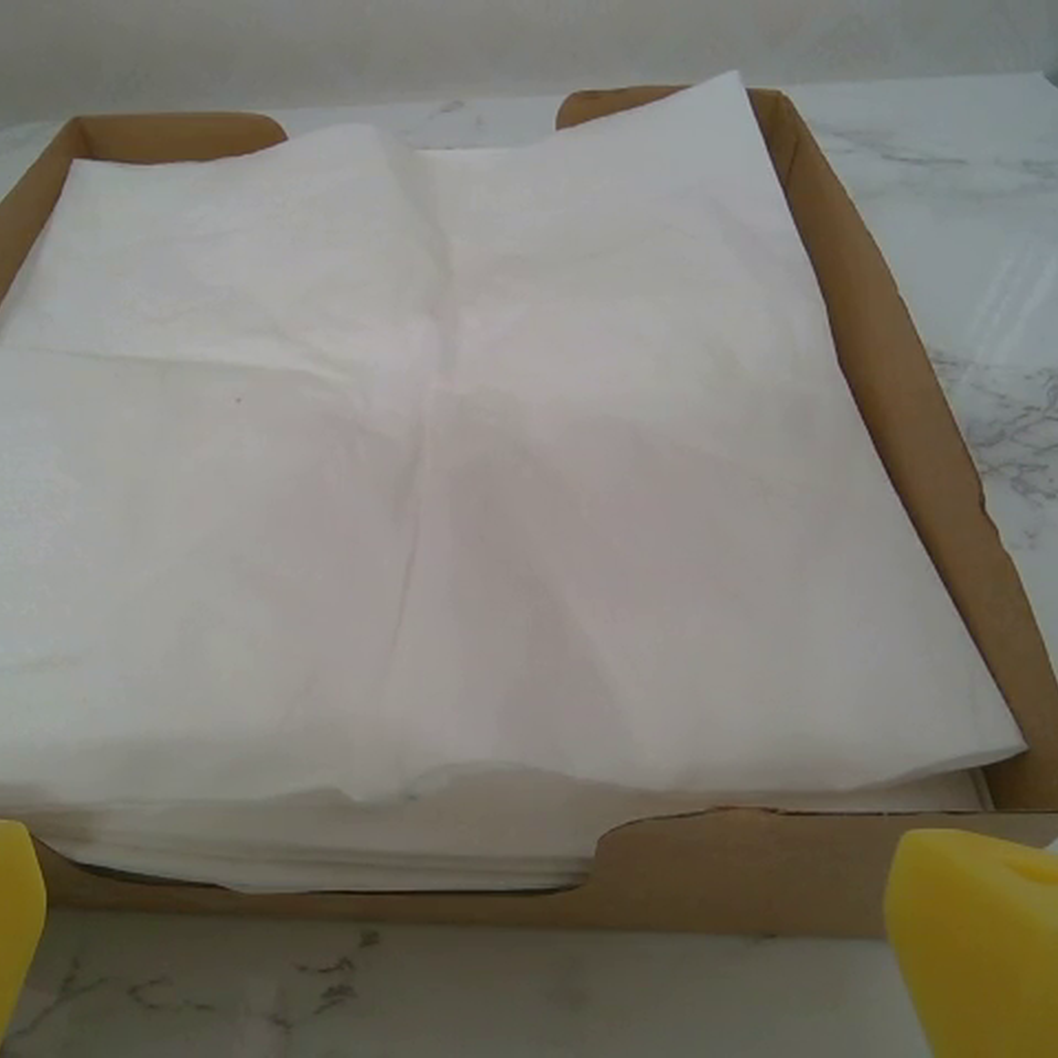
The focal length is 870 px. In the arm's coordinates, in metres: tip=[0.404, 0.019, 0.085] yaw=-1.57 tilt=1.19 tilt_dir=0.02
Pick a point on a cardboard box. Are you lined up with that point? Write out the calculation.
Cardboard box: pixel (730, 869)
Going straight down, the gripper lands at: (484, 1032)
Error right in the image ≈ 0.037 m
Error up in the image ≈ 0.013 m
Image right, in the arm's axes = (cos(yaw), sin(yaw)) = (cos(-1.57), sin(-1.57)) = (0.001, -1.000)
Image up, in the arm's axes = (-sin(yaw), cos(yaw)) = (1.000, 0.001)
Move = error right × image right + error up × image up = 0.037 × (0.001, -1.000) + 0.013 × (1.000, 0.001) = (0.013, -0.037) m
Goal = tip + move = (0.404, 0.019) + (0.013, -0.037) = (0.417, -0.018) m
Distance to move = √(0.013² + (-0.037)²) = 0.039 m
Lined up (within 0.02 m)? 0.039 ≥ 0.02, so no
